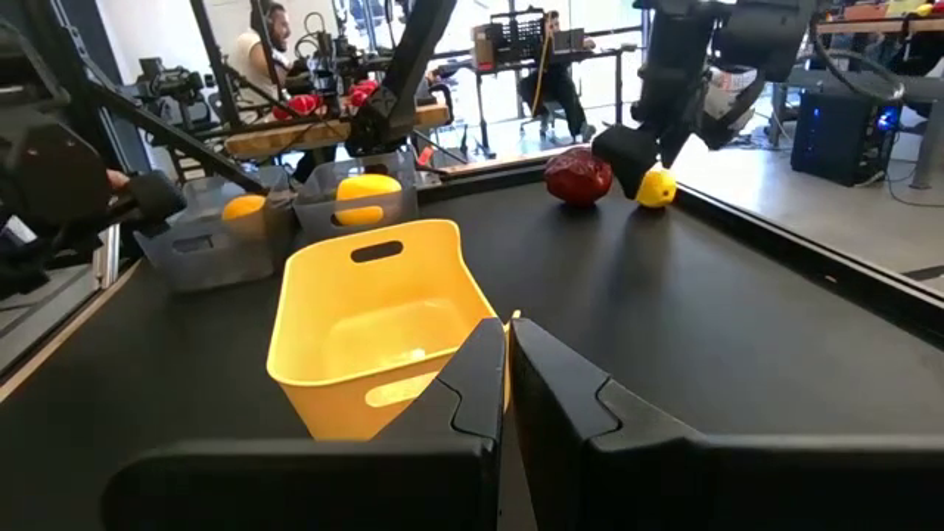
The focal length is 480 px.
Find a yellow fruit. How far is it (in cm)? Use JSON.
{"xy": [657, 189], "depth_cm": 56.9}
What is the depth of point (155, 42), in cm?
301.8
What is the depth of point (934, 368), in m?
0.304
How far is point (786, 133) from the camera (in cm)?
348.4
